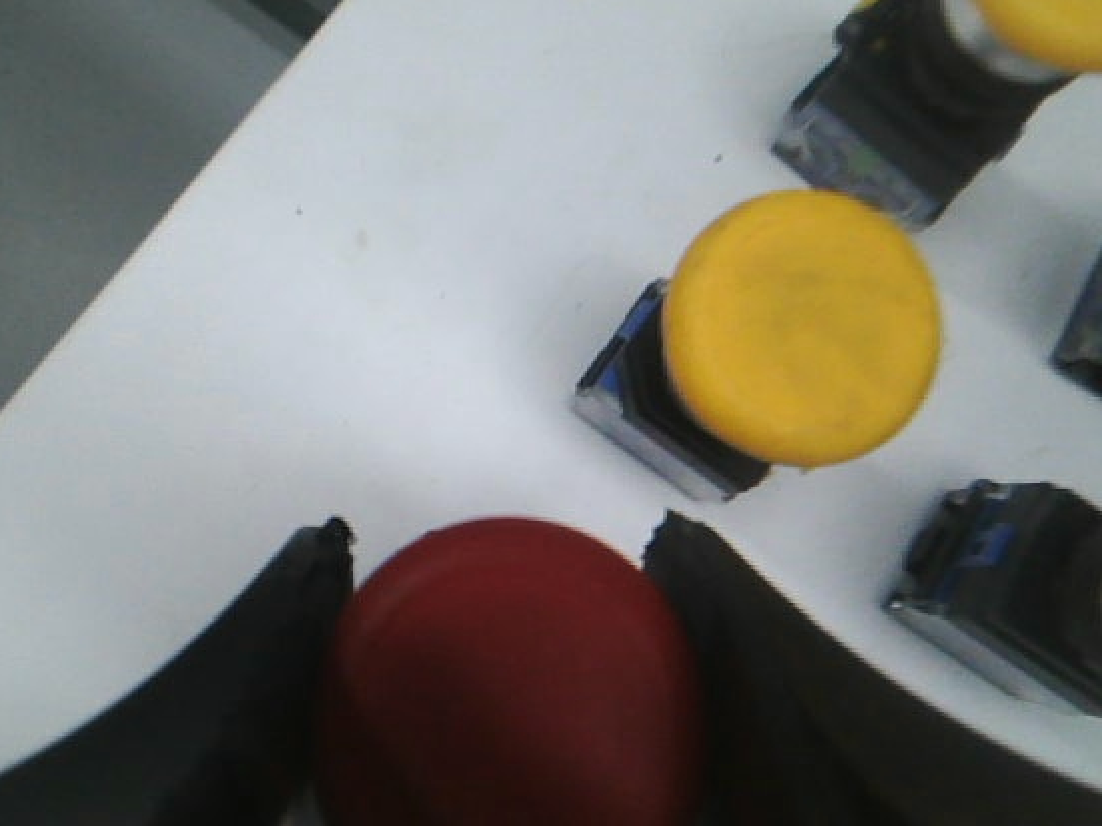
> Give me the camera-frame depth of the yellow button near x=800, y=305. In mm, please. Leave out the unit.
134
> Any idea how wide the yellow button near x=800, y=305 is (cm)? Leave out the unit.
3.7
